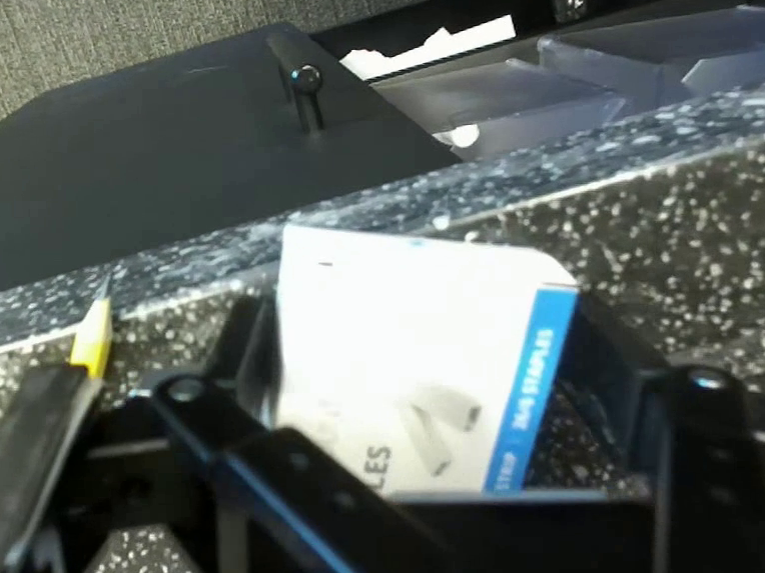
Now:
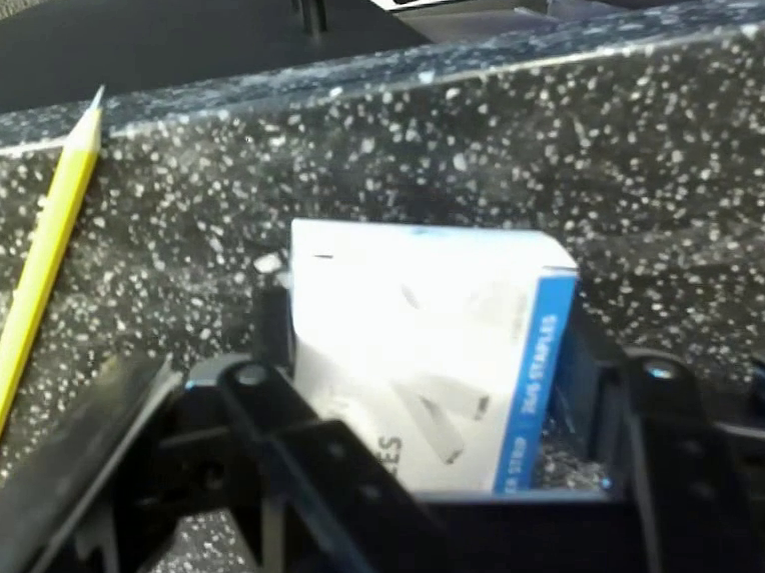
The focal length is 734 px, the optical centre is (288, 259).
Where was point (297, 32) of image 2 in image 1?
[293, 131]
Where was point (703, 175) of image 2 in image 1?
[746, 285]
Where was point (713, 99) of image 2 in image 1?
[745, 210]
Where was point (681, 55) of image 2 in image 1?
[705, 171]
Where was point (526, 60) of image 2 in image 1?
[543, 193]
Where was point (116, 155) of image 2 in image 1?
[130, 338]
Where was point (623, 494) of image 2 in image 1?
on the gripper
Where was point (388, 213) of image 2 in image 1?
hidden
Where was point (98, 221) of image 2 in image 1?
hidden
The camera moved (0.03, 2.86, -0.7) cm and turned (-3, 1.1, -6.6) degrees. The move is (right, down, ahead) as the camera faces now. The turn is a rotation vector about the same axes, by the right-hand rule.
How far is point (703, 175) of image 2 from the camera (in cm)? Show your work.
Match in image 1: (746, 285)
Lens distortion: small
With the camera's turn undone = (746, 285) rotated by (3, -1.1, 6.6) degrees = (722, 297)
Disparity in y = 297 - 175 = 122 px
Pixels from centre = 297 - 259 = 38 px
Depth = (focal length * move down - pixels from centre * move ahead) / disparity = (734 * 2.86 - 38 * (-0.7)) / 122 = (2099.24 - (-26.6)) / 122 = 2125.84 / 122 = 17.4 cm
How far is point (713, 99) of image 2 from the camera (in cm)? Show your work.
Match in image 1: (745, 210)
Lens distortion: small
With the camera's turn undone = (745, 210) rotated by (3, -1.1, 6.6) degrees = (732, 224)
Disparity in y = 224 - 99 = 125 px
Pixels from centre = 224 - 259 = -35 px
Depth = (focal length * move down - pixels from centre * move ahead) / disparity = (734 * 2.86 - (-35) * (-0.7)) / 125 = (2099.24 - 24.5) / 125 = 2074.74 / 125 = 16.6 cm
